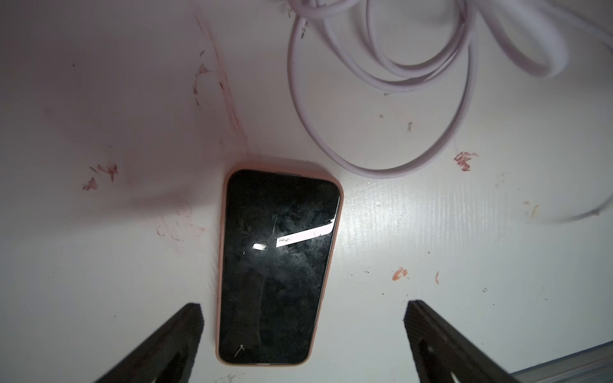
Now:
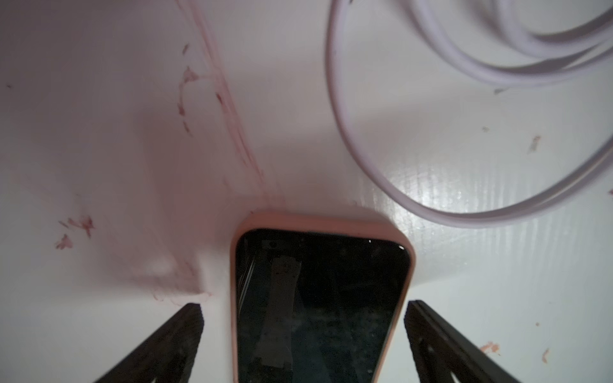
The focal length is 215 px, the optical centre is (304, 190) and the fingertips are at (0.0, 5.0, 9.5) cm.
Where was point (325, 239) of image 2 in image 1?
[287, 178]
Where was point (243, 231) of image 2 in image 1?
[233, 172]
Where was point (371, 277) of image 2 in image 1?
[316, 207]
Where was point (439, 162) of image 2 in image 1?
[354, 135]
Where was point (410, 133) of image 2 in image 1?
[337, 116]
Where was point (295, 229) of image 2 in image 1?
[267, 171]
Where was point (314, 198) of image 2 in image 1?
[279, 155]
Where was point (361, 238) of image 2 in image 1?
[310, 178]
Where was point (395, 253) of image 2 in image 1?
[331, 190]
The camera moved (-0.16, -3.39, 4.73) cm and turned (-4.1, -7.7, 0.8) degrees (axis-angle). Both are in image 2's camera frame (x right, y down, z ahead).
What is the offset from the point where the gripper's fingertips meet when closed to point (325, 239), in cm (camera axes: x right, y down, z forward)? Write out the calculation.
In image 1: (287, 178)
Lens distortion: small
With the camera's turn undone = (287, 178) rotated by (4.1, 7.7, -0.8) degrees = (316, 163)
Shift in y = 163 − 239 = -76 px
Pixels from centre = 163 − 190 = -27 px
Depth = (focal length × move down − pixels from centre × move ahead) ÷ shift = (215 × (-3.39) − (-27) × 4.73) ÷ (-76) = (-728.85 − (-127.71)) ÷ (-76) = -601.14 ÷ (-76) = 7.9 cm
Right of the camera = (x − centre x) × depth ÷ focal length = (325 − 304) × 7.9 ÷ 215 = 0.8 cm
Down from the camera = (y − centre y) × depth ÷ focal length = (239 − 190) × 7.9 ÷ 215 = 1.8 cm
From the fingertips = (right, down, depth) − fingertips = (0.8, 1.8, 7.9) − (0.0, 5.0, 9.5) = (0.8, -3.2, -1.6) cm
Between the fingers? no
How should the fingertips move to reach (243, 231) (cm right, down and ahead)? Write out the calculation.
In image 1: (233, 172)
Lens distortion: small
With the camera's turn undone = (233, 172) rotated by (4.1, 7.7, -0.8) degrees = (263, 158)
Shift in y = 158 − 231 = -73 px
Pixels from centre = 158 − 190 = -32 px
Depth = (focal length × move down − pixels from centre × move ahead) ÷ shift = (215 × (-3.39) − (-32) × 4.73) ÷ (-73) = (-728.85 − (-151.36)) ÷ (-73) = -577.49 ÷ (-73) = 7.9 cm
Right of the camera = (x − centre x) × depth ÷ focal length = (243 − 304) × 7.9 ÷ 215 = -2.2 cm
Down from the camera = (y − centre y) × depth ÷ focal length = (231 − 190) × 7.9 ÷ 215 = 1.5 cm
From the fingertips = (right, down, depth) − fingertips = (-2.2, 1.5, 7.9) − (0.0, 5.0, 9.5) = (-2.2, -3.5, -1.6) cm
Between the fingers? no
